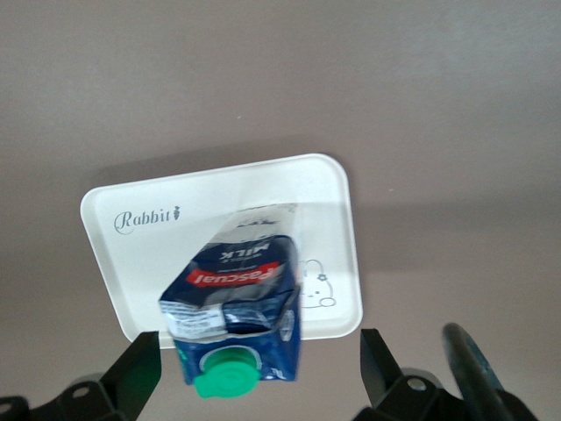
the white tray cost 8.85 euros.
Give me the depth of point (43, 117). In centimeters, please. Leave out the unit. 36.6
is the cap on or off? it's on
In three-dimensional space, how far apart are the tray at (175, 254) and point (43, 117) in centimeters? Leave out the unit. 20.7
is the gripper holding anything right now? no, its fingers are apart and there's nothing gripped between them.
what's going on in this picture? a robot gripper's black fingers are near a blue, white and red carton with a green cap, which is over a white tray with a rabbit design on a plain greyish-brown surface.
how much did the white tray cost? 8.85 euros
Quick one: point (275, 336) or the tray at (175, 254), which is farther out from the camera? tray at (175, 254)
